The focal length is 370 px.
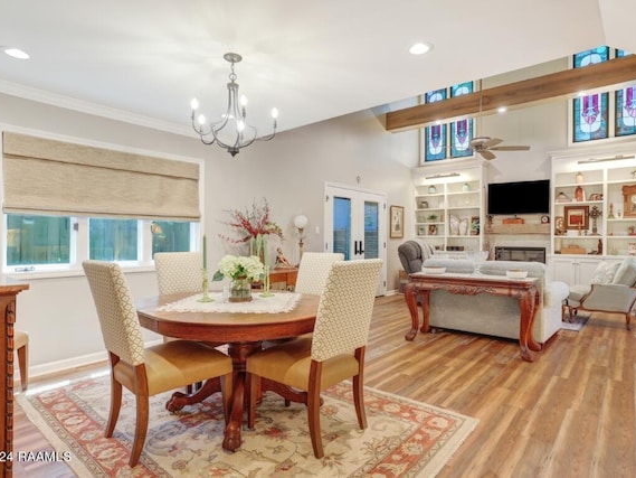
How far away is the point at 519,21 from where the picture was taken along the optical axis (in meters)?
2.17

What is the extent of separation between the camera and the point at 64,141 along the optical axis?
338 centimetres

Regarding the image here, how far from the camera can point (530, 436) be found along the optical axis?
2.11 meters

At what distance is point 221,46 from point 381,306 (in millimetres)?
4742

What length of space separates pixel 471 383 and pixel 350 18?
273 centimetres

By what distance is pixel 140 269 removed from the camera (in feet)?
12.8

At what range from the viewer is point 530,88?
528cm

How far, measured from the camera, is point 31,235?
3334 mm

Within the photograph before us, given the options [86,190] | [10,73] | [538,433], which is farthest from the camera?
[86,190]

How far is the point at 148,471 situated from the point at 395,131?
6777 mm

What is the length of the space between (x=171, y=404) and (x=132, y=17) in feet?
7.77

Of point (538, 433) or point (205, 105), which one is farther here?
point (205, 105)

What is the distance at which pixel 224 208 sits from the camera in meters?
4.59

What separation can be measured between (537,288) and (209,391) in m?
3.12

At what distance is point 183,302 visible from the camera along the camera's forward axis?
8.05 ft

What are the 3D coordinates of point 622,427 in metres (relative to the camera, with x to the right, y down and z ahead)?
(1.83, 1.13, 2.18)

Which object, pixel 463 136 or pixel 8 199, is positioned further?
pixel 463 136

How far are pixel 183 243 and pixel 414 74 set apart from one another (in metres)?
3.04

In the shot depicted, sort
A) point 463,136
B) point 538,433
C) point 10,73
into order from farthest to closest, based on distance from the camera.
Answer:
point 463,136 > point 10,73 > point 538,433

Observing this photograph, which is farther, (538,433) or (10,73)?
(10,73)

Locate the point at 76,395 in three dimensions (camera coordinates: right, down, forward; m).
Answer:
(-1.76, 1.14, 2.77)

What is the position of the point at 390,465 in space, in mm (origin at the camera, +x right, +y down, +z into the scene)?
(368, 1137, 1864)

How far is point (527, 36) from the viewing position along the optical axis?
2329 millimetres
